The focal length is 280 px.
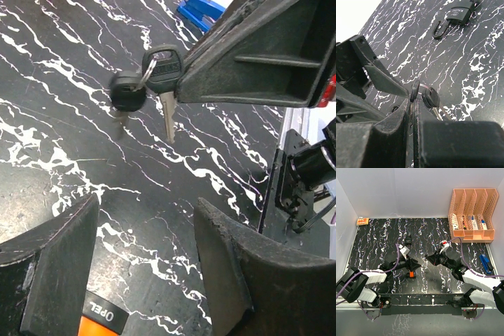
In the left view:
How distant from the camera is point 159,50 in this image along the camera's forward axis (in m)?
0.137

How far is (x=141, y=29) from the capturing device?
0.423 meters

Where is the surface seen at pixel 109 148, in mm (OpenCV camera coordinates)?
(-62, -20, 288)

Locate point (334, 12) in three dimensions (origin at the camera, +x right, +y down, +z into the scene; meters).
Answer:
(0.083, -0.078, 0.143)

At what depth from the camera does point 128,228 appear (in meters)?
0.259

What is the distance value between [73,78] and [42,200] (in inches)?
5.93

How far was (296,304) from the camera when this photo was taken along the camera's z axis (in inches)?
2.11

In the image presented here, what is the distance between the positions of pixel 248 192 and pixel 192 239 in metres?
0.131

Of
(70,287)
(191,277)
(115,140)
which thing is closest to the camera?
(70,287)

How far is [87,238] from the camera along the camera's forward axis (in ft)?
0.405

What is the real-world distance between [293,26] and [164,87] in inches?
3.01

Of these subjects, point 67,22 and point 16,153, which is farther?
point 67,22

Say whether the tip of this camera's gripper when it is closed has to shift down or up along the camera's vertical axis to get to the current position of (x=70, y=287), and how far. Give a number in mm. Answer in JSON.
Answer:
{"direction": "down", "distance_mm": 24}

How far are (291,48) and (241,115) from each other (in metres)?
0.314

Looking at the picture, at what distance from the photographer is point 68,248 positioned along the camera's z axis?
94mm

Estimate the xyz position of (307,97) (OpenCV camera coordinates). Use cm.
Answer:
(8.0, -4.1, 16.5)

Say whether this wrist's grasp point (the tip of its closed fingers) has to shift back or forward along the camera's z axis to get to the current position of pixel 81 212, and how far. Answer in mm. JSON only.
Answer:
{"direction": "back", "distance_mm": 34}

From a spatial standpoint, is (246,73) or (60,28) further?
(60,28)

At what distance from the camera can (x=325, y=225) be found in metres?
0.453

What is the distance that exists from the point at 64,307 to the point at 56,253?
0.022 metres

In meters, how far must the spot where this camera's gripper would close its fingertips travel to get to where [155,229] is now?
0.132

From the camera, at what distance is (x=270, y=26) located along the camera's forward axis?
0.146m

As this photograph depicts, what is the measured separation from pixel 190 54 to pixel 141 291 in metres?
0.194

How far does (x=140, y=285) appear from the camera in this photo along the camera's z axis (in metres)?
0.239

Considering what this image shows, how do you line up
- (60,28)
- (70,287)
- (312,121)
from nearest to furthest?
1. (70,287)
2. (60,28)
3. (312,121)

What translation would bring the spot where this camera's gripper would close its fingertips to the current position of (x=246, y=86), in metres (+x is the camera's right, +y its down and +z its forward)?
(0.058, -0.067, 0.012)

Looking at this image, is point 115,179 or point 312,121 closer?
point 115,179
